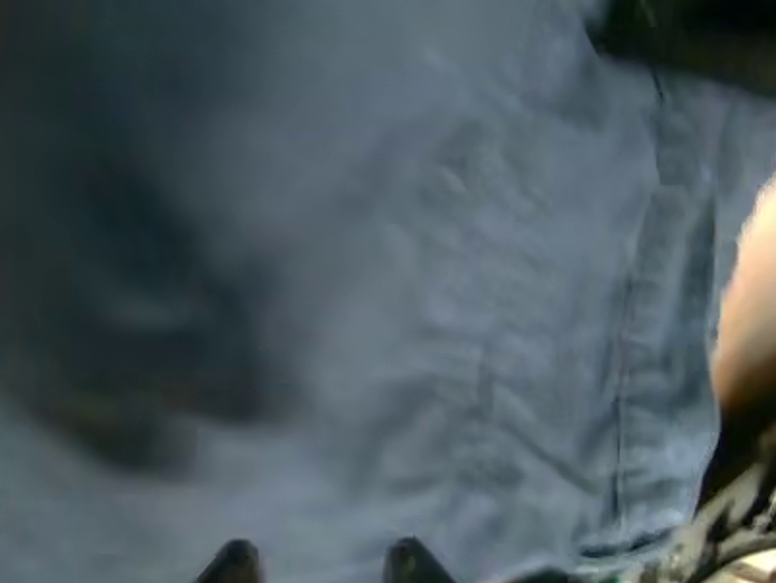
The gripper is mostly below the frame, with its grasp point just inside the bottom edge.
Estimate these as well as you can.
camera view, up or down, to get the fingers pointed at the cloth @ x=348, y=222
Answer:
up
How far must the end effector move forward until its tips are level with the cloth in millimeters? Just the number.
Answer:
97
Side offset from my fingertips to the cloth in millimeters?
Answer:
7 right
